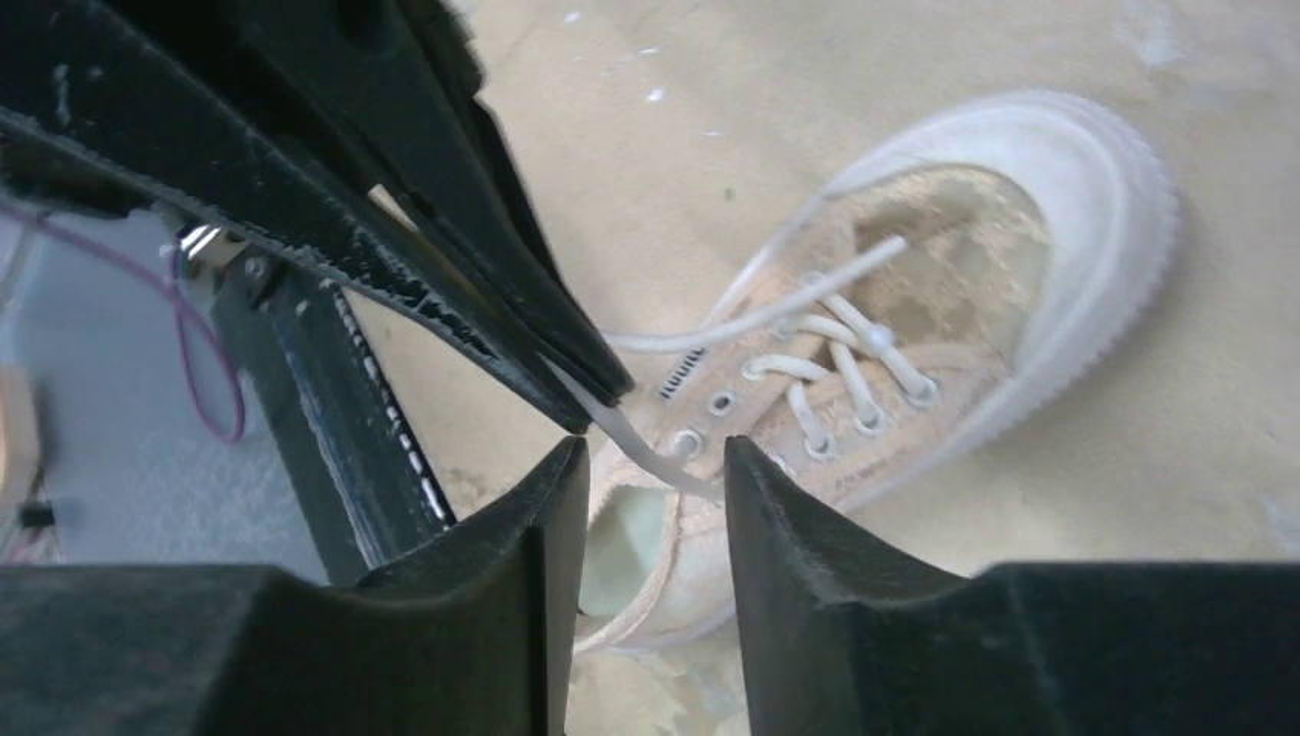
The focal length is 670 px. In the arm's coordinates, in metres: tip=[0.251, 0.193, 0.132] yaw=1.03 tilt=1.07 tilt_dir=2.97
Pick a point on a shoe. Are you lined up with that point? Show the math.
Shoe: at (972, 256)
Spot straight below the gripper: (655, 446)
Error right in the picture ≈ 0.055 m
Error up in the picture ≈ 0.052 m
Picture right, in the arm's axes = (cos(yaw), sin(yaw)) = (cos(1.03), sin(1.03)) = (0.515, 0.857)
Picture up, in the arm's axes = (-sin(yaw), cos(yaw)) = (-0.857, 0.515)
Move = error right * picture right + error up * picture up = 0.055 * (0.515, 0.857) + 0.052 * (-0.857, 0.515) = (-0.016, 0.074) m
Goal = tip + move = (0.251, 0.193) + (-0.016, 0.074) = (0.235, 0.267) m
Distance to move = sqrt((-0.016)^2 + 0.074^2) = 0.076 m
Lined up (within 0.02 m)? 0.076 >= 0.02, so no
